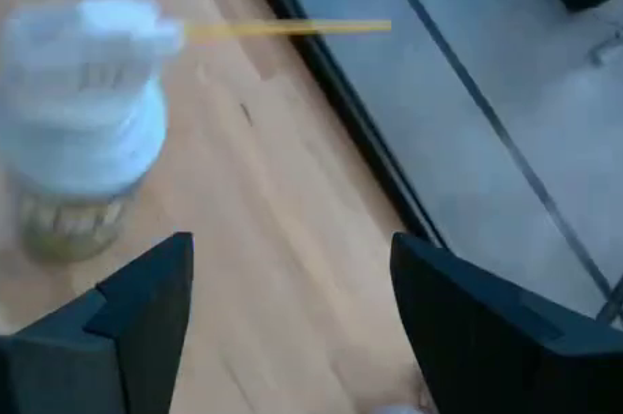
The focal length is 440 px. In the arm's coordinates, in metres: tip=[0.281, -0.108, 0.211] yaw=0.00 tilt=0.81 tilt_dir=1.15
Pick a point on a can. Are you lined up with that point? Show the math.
Can: at (83, 123)
Spot straight below the gripper: (146, 312)
Gap right in the image: about -0.056 m
Gap up in the image: about 0.060 m
Image right, in the arm's axes = (cos(yaw), sin(yaw)) = (cos(0.00), sin(0.00)) = (1.000, 0.000)
Image up, in the arm's axes = (-sin(yaw), cos(yaw)) = (0.000, 1.000)
Move = gap right * image right + gap up * image up = -0.056 * (1.000, 0.000) + 0.060 * (0.000, 1.000) = (-0.056, 0.060) m
Goal = tip + move = (0.281, -0.108) + (-0.056, 0.060) = (0.225, -0.048) m
Distance to move = sqrt((-0.056)^2 + 0.060^2) = 0.082 m
Lined up (within 0.02 m)? 0.082 >= 0.02, so no
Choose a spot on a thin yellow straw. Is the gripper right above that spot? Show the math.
Thin yellow straw: at (288, 26)
Spot straight below the gripper: (146, 312)
Gap right in the image: about 0.110 m
Gap up in the image: about 0.272 m
Image right, in the arm's axes = (cos(yaw), sin(yaw)) = (cos(0.00), sin(0.00)) = (1.000, 0.000)
Image up, in the arm's axes = (-sin(yaw), cos(yaw)) = (0.000, 1.000)
Move = gap right * image right + gap up * image up = 0.110 * (1.000, 0.000) + 0.272 * (0.000, 1.000) = (0.110, 0.272) m
Goal = tip + move = (0.281, -0.108) + (0.110, 0.272) = (0.391, 0.164) m
Distance to move = sqrt(0.110^2 + 0.272^2) = 0.293 m
Lined up (within 0.02 m)? 0.293 >= 0.02, so no
